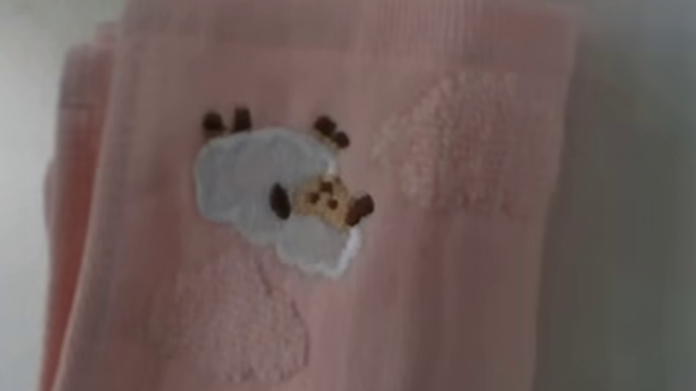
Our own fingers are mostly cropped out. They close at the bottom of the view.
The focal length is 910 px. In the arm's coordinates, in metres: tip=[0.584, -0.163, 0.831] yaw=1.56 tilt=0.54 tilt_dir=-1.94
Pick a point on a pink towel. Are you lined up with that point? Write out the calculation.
Pink towel: at (302, 192)
Spot straight below the gripper: (538, 194)
Error right in the picture ~ -0.034 m
Error up in the picture ~ 0.008 m
Picture right, in the arm's axes = (cos(yaw), sin(yaw)) = (cos(1.56), sin(1.56)) = (0.011, 1.000)
Picture up, in the arm's axes = (-sin(yaw), cos(yaw)) = (-1.000, 0.011)
Move = error right * picture right + error up * picture up = -0.034 * (0.011, 1.000) + 0.008 * (-1.000, 0.011) = (-0.008, -0.034) m
Target = tip + move = (0.584, -0.163) + (-0.008, -0.034) = (0.576, -0.197) m
Length of the move = sqrt((-0.008)**2 + (-0.034)**2) = 0.035 m
Lined up (within 0.02 m)? 0.035 >= 0.02, so no
